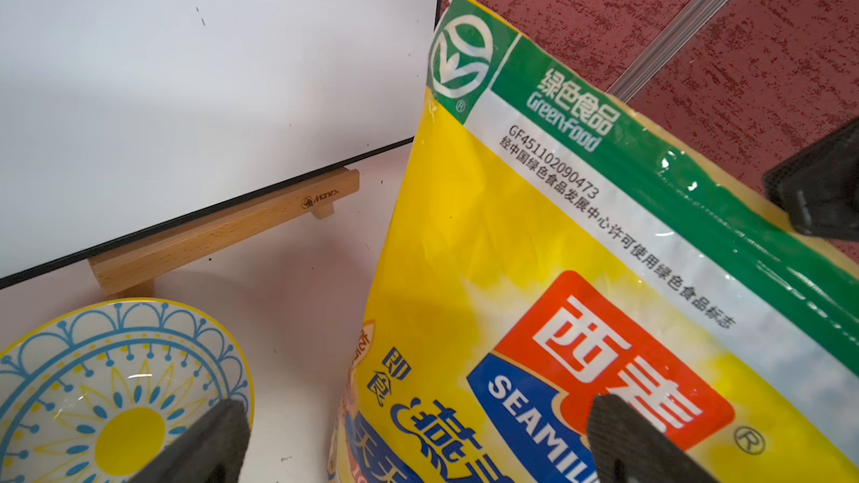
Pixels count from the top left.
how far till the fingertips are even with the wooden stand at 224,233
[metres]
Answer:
0.154 m
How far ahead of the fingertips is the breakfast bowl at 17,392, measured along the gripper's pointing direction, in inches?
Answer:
2.2 in
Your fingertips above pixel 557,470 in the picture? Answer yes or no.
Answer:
Yes
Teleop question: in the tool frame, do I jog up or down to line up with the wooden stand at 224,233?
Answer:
Down
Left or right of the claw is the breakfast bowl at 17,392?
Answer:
Left
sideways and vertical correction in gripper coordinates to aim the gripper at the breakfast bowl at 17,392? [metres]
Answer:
0.195 m left, 0.066 m down
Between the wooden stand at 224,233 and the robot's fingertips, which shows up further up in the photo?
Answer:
The wooden stand at 224,233
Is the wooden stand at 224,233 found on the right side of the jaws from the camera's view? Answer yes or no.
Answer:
No
